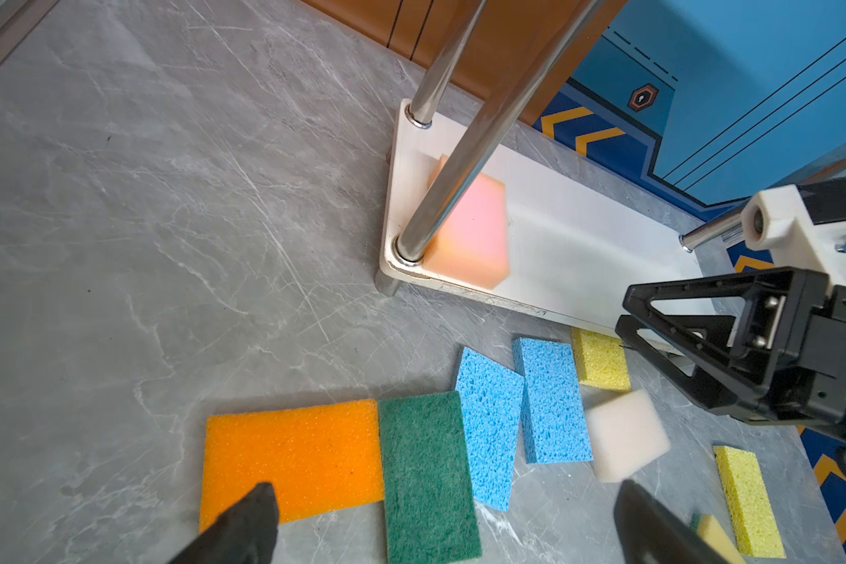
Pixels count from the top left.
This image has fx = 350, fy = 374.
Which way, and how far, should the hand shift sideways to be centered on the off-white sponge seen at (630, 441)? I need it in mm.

Right: 208mm.

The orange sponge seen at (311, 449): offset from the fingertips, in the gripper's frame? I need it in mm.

Left: 95mm, down: 110mm, forward: 117mm.

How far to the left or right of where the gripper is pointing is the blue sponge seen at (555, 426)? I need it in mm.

Right: 115mm.

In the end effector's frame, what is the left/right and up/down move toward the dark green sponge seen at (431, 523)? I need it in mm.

Left: 10mm, down: 166mm.

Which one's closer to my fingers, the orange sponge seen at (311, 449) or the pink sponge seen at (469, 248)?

The orange sponge.

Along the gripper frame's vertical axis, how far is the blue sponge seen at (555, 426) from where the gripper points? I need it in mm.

Down: 180mm.

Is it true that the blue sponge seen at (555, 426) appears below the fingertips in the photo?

No.

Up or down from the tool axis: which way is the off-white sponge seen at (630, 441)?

Down.

